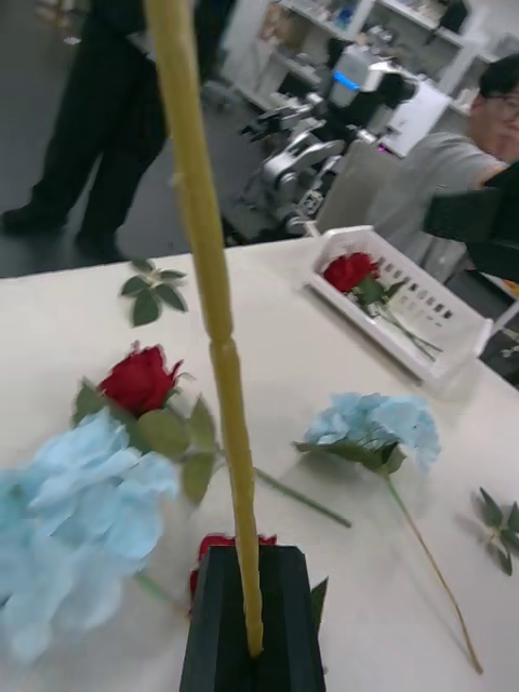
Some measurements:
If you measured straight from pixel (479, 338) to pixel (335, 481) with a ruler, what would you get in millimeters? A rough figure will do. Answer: 498 mm
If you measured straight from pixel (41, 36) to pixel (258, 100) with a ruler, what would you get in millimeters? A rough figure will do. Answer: 3043 mm
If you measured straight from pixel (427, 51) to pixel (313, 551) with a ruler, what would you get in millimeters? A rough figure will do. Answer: 6064 mm
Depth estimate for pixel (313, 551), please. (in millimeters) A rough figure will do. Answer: 428 mm
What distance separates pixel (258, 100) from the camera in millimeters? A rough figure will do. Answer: 6046 mm
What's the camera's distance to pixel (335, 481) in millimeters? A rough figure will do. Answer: 516 mm
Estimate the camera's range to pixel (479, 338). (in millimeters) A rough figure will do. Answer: 831 mm
